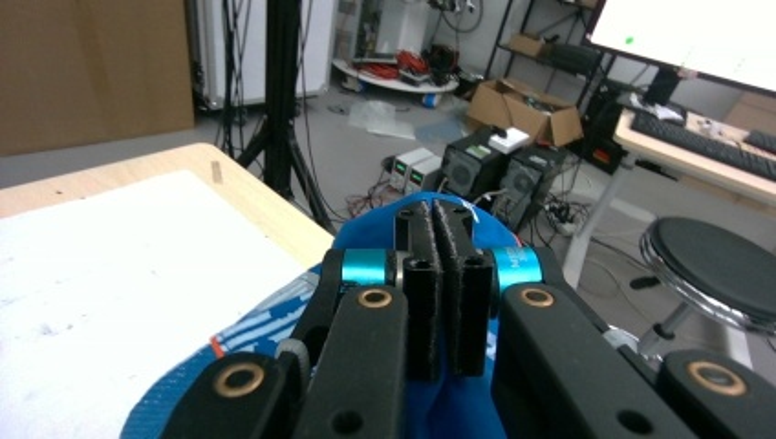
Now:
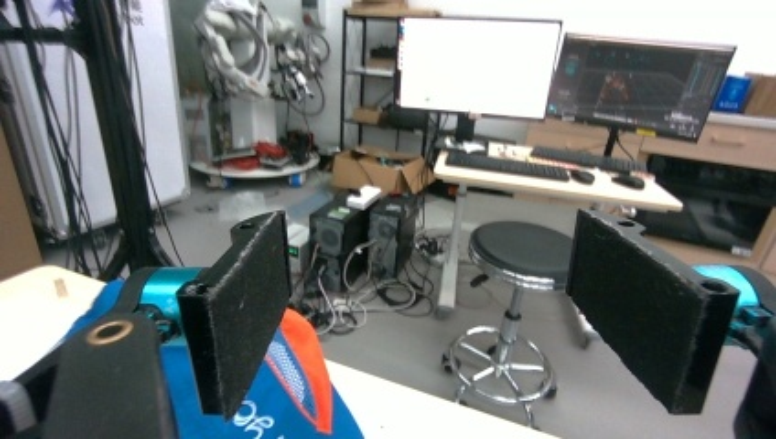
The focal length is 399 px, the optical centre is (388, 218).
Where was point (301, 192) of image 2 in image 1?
[432, 115]
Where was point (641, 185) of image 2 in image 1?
out of view
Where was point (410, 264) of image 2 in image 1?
[534, 224]
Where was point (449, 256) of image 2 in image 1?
[582, 230]
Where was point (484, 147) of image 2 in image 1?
[681, 116]
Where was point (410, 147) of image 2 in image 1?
[565, 92]
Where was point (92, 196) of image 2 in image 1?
[247, 74]
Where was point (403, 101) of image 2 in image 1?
[595, 38]
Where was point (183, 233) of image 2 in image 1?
[315, 129]
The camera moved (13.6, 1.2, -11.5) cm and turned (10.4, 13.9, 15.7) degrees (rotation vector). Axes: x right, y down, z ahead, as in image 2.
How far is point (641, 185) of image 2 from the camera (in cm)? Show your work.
Same point in image 1: out of view, so can't triangulate
Depth by eye ≈ 137.4 cm
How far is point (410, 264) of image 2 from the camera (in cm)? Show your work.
Same point in image 1: (534, 224)
Lens distortion: small
Without the rotation = (534, 224) rotated by (-10.4, -13.9, -15.7) degrees = (439, 269)
Disparity in x = 439 - 410 = 29 px
Pixels from centre = 439 - 388 = 51 px
Depth = (focal length × move right - pixels from centre × move ahead) / disparity = (399 × 13.6 - 51 × (-11.5)) / 29 = (5426.4 - (-586.5)) / 29 = 6012.9 / 29 = 207.3 cm
